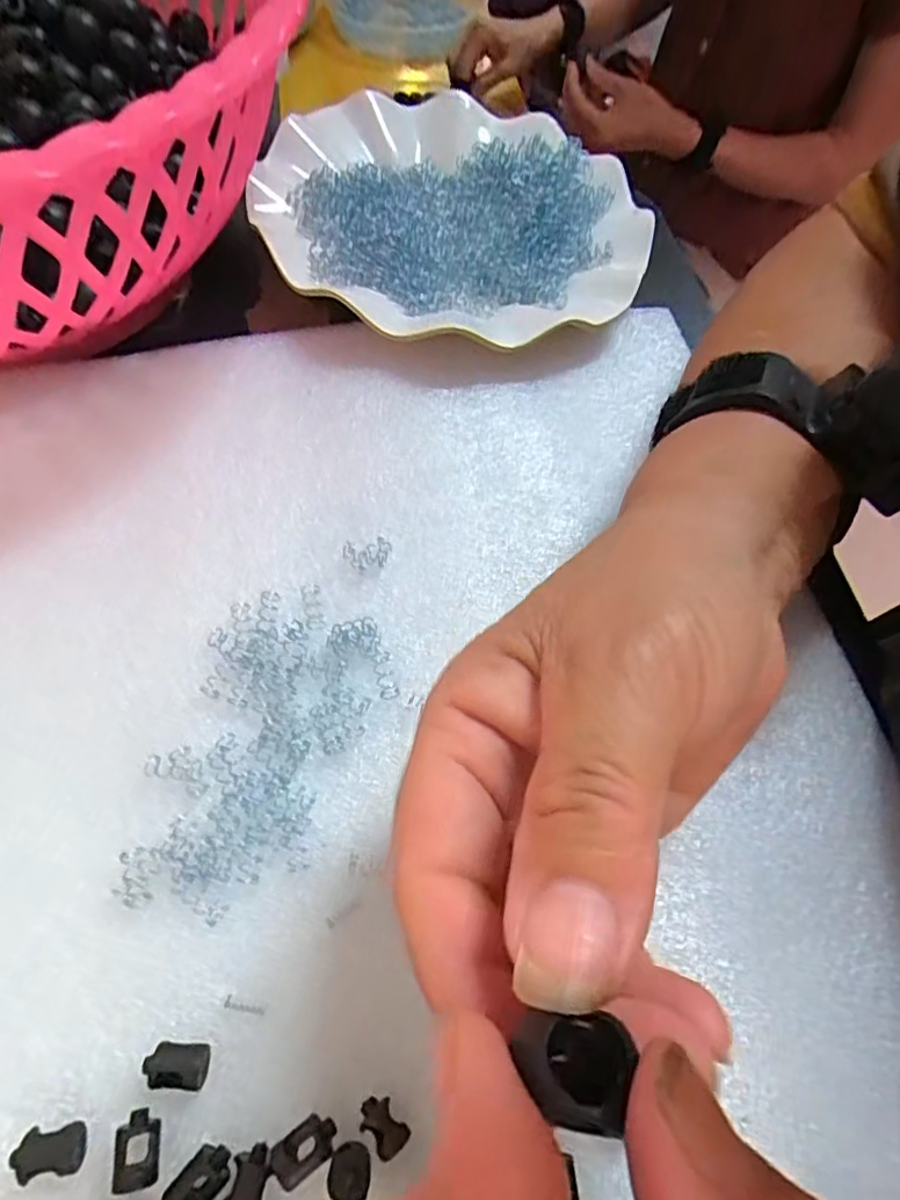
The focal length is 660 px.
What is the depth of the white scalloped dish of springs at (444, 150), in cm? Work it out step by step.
Opposite edges: (246, 189), (654, 236)
True size ≈ 19.9 cm
Apparent size = sqrt((654 - 246)^2 + (236 - 189)^2) = 411 px
Distance = focal length * true size / apparent size = 660 * 19.9 / 411 = 32.0 cm
